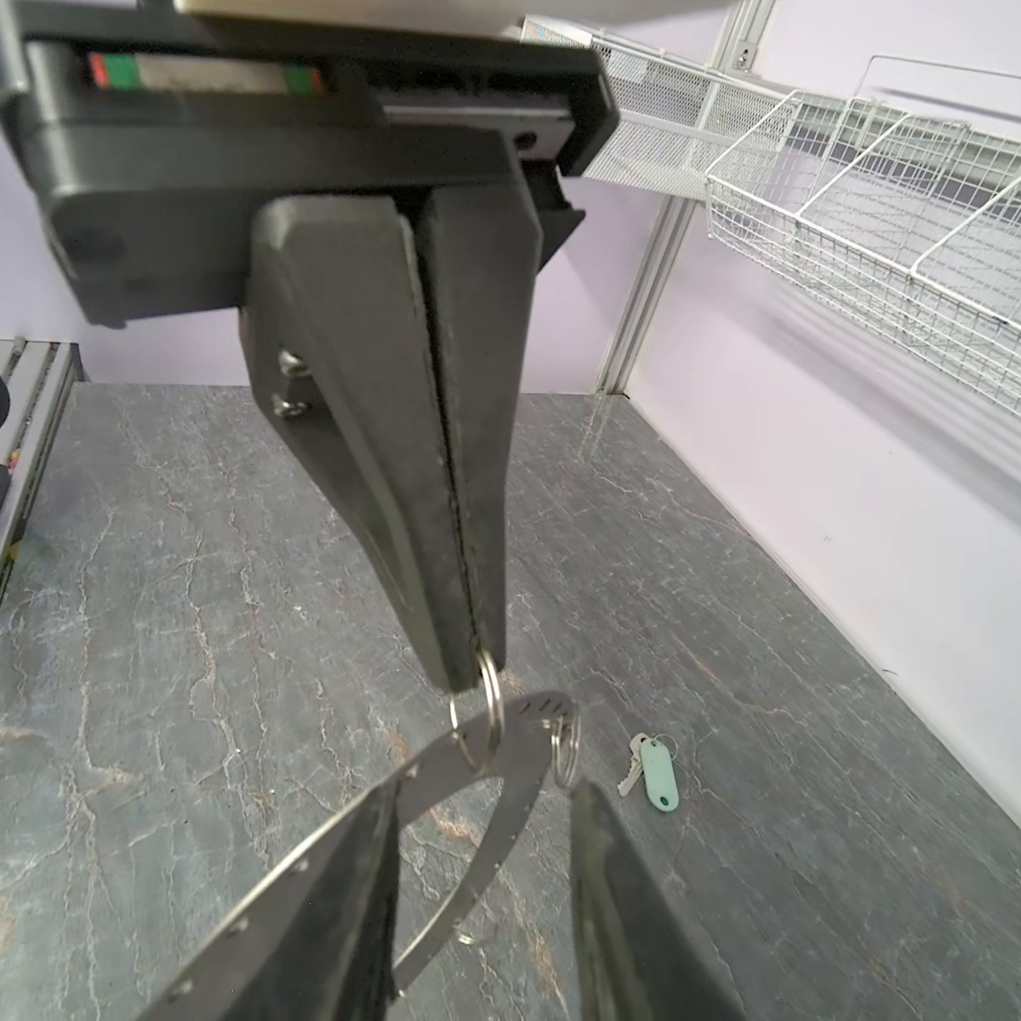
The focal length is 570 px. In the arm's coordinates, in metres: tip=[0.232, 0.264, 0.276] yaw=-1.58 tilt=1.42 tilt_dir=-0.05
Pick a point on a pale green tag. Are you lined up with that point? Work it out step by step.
Pale green tag: pixel (658, 771)
Where the gripper would land if lowered vertically: below the picture
Error right in the picture ≈ 0.188 m
Error up in the picture ≈ 0.181 m
Picture right, in the arm's axes = (cos(yaw), sin(yaw)) = (cos(-1.58), sin(-1.58)) = (-0.009, -1.000)
Picture up, in the arm's axes = (-sin(yaw), cos(yaw)) = (1.000, -0.009)
Move = error right × picture right + error up × picture up = 0.188 × (-0.009, -1.000) + 0.181 × (1.000, -0.009) = (0.179, -0.190) m
Goal = tip + move = (0.232, 0.264) + (0.179, -0.190) = (0.411, 0.074) m
Distance to move = √(0.179² + (-0.190)²) = 0.261 m
Lined up (within 0.02 m)? 0.261 ≥ 0.02, so no
